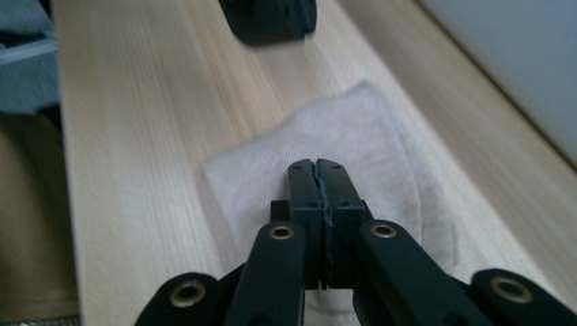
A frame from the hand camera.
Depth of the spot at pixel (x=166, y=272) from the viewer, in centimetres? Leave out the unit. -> 12.4
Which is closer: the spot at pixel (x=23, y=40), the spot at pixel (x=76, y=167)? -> spot at pixel (x=76, y=167)
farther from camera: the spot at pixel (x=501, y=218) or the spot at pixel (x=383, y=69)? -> spot at pixel (x=383, y=69)
